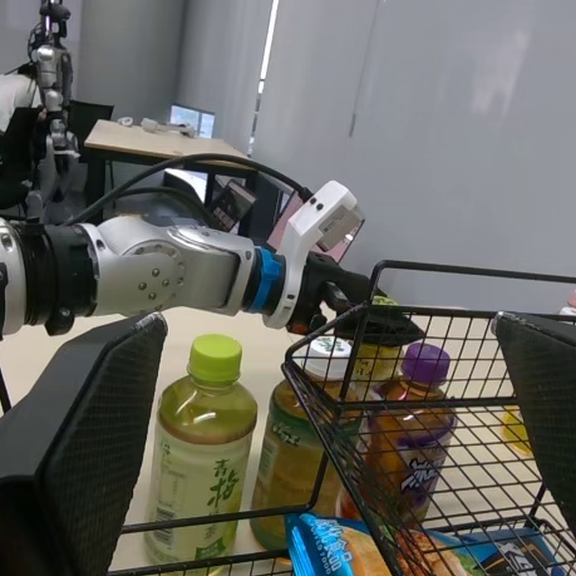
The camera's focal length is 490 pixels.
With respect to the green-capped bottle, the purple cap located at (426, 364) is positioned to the right in the frame.
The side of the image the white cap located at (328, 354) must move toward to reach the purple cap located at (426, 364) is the right.
